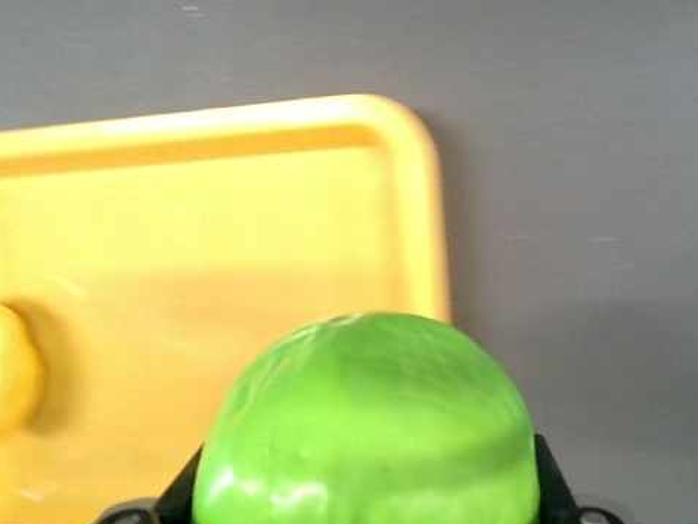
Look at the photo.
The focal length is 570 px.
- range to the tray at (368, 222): 0.308 metres
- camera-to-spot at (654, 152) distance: 0.268 metres
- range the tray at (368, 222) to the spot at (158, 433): 0.194 metres
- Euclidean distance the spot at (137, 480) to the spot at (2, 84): 0.258 metres
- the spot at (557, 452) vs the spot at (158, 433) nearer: the spot at (557, 452)
